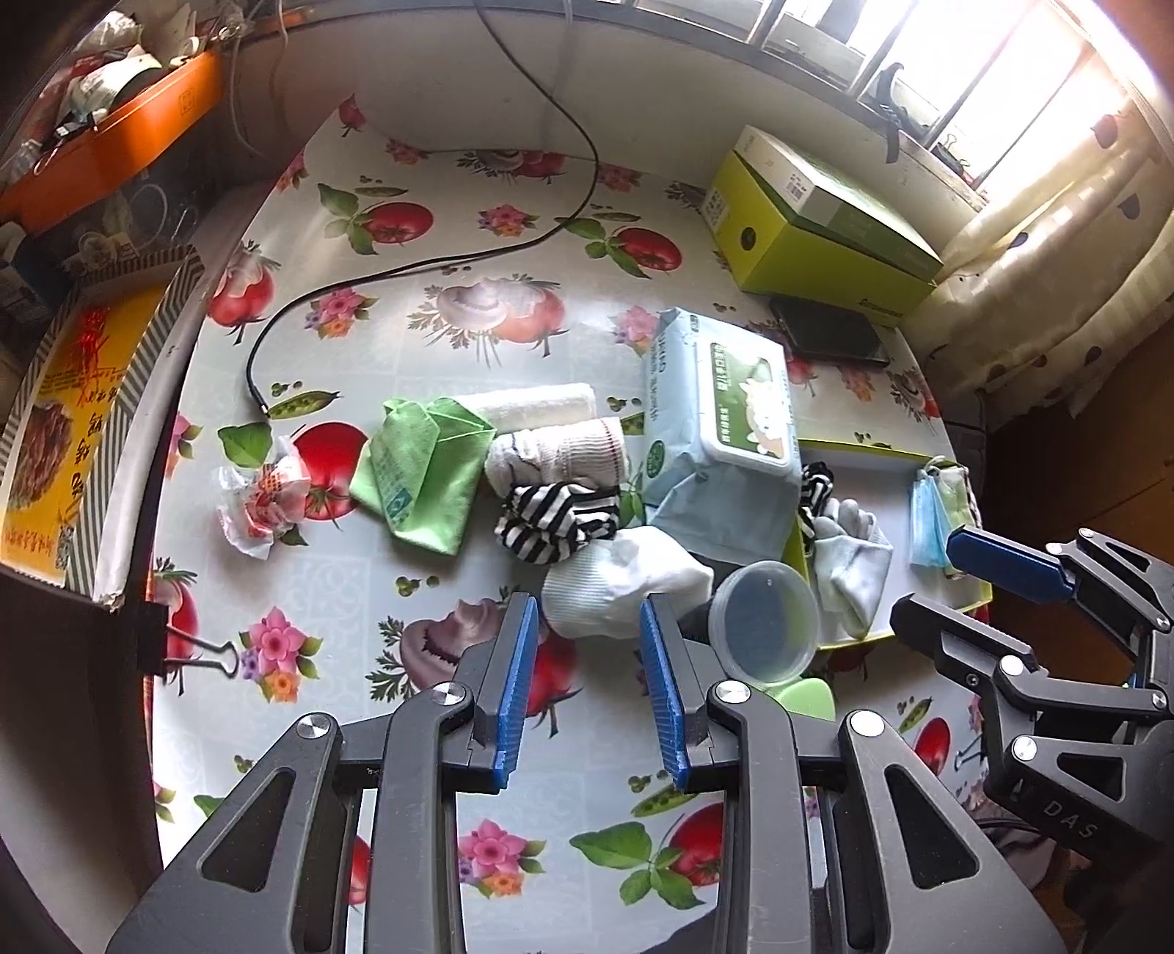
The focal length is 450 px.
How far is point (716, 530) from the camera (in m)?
0.269
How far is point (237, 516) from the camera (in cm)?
21.6
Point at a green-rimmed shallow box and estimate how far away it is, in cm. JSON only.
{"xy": [881, 459], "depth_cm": 34.6}
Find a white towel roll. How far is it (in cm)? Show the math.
Pixel: (529, 404)
Edge pixels: (477, 415), (595, 400)
Apparent size = sqrt((595 - 477)^2 + (415 - 400)^2) = 119 px
Actual size ≈ 7.2 cm
Depth = focal length * actual size / apparent size = 450 * 7.2 / 119 = 27.2 cm
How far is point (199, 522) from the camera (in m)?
0.221
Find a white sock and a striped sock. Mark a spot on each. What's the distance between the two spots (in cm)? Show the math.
White sock: pixel (621, 584), depth ≈ 22.7 cm
Striped sock: pixel (555, 518), depth ≈ 23.5 cm
Offset across the image ≈ 4.8 cm
Depth offset = 23.5 - 22.7 = 0.8 cm
Total distance = sqrt(offset across the image^2 + depth offset^2) = sqrt(4.8^2 + 0.8^2) = 4.9 cm
